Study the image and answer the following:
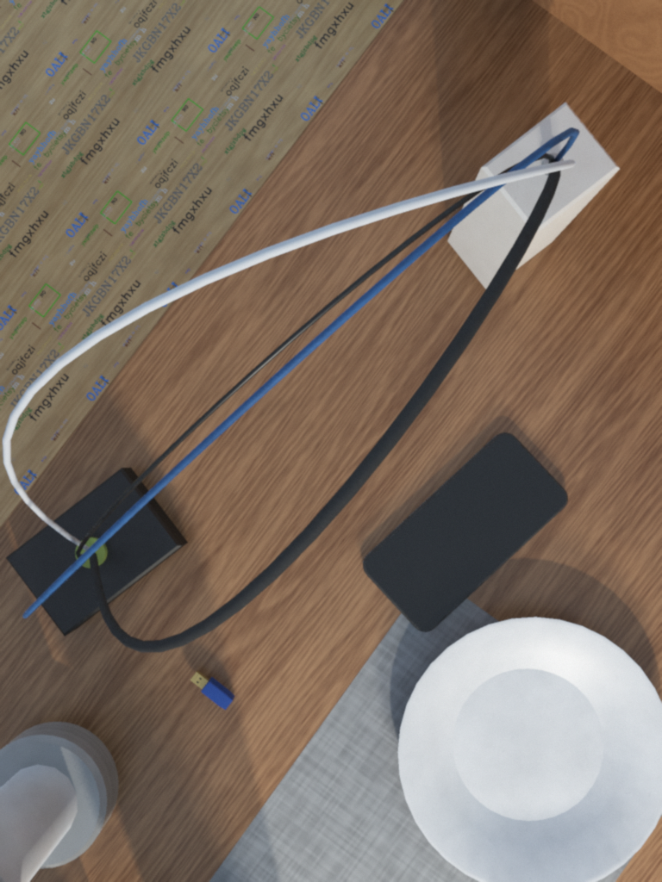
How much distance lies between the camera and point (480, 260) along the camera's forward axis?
52.9cm

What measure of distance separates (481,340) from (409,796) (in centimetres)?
35.3

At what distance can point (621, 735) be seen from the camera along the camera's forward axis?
0.540 meters

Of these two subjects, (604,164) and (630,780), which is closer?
(604,164)

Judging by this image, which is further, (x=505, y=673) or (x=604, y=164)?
(x=505, y=673)

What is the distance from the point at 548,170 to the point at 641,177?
349 mm

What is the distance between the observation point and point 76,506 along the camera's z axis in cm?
53.7

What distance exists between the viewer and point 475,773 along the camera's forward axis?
54.6 centimetres

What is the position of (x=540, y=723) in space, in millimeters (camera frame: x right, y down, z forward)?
(162, 219, 547)

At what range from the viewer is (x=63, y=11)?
4.199 feet

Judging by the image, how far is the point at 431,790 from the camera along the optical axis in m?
0.536

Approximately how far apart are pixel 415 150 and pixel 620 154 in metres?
0.164

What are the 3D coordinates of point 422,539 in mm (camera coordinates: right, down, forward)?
(71, 77, 549)

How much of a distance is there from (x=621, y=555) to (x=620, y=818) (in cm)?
19.6

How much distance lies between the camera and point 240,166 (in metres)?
1.264

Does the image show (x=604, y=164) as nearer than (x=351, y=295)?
Yes

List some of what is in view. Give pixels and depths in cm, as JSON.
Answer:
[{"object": "plug", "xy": [213, 690], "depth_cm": 54.5}]

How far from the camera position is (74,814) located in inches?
20.30
